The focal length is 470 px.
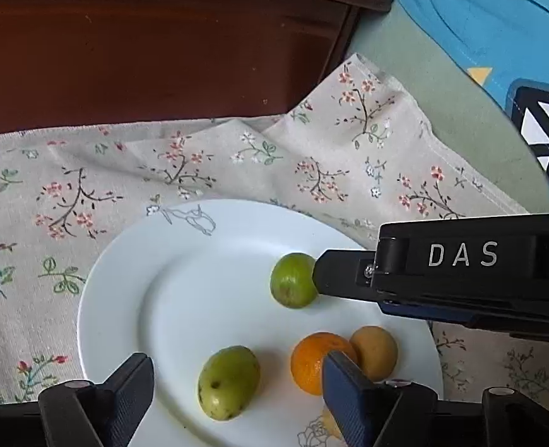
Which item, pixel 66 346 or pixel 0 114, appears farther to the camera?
pixel 0 114

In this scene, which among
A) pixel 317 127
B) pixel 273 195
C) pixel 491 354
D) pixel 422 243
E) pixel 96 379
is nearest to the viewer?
pixel 422 243

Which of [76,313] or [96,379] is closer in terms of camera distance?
[96,379]

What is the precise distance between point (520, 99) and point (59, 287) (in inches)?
12.32

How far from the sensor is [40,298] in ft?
0.740

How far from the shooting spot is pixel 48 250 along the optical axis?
249 millimetres

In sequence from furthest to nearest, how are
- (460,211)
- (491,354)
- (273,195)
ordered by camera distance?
(273,195) > (460,211) > (491,354)

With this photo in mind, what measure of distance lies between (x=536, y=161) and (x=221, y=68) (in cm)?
24.3

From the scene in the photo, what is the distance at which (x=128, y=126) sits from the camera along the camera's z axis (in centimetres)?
34.5

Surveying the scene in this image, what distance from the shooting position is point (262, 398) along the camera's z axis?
0.223 m

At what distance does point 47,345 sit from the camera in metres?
0.208

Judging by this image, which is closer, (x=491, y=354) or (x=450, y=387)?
(x=450, y=387)

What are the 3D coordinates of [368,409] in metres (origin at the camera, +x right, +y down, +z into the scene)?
(0.022, 0.042, 0.101)

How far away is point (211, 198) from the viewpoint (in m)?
0.319

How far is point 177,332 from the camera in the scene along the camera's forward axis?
23.5 cm

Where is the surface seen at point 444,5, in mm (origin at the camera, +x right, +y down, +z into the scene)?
(133, -169, 320)

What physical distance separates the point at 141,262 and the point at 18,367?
0.090 meters

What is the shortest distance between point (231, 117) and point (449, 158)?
0.182 metres

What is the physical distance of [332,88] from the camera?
37.0 cm

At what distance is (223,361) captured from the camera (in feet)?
0.674

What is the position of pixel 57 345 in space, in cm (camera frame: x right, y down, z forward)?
(-10.7, 6.0, 21.0)

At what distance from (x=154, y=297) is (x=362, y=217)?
192 millimetres

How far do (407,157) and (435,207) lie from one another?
0.044 m
